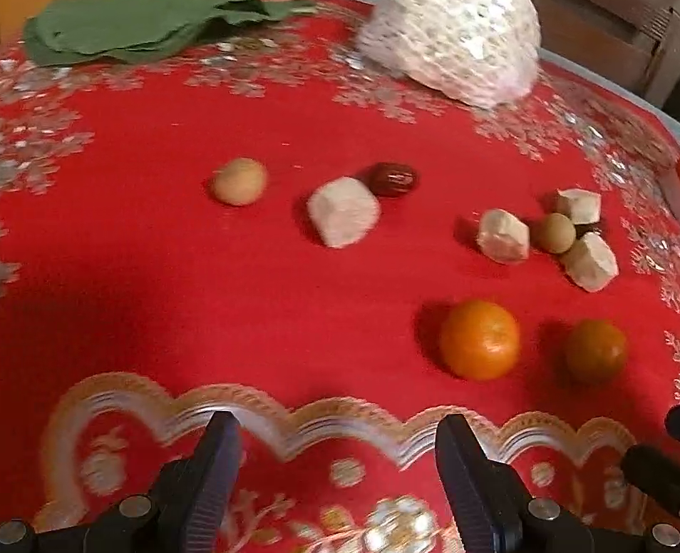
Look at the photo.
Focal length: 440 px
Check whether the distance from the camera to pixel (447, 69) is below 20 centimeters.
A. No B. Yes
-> A
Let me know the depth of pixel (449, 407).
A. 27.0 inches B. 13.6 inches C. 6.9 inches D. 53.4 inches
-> C
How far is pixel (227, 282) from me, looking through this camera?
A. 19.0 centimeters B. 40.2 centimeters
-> A
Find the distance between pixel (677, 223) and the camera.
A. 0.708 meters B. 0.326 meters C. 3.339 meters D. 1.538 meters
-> B
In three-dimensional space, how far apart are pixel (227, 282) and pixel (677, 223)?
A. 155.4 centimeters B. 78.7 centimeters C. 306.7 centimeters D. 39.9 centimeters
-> D
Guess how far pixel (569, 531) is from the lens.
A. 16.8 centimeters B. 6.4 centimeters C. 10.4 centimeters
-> B
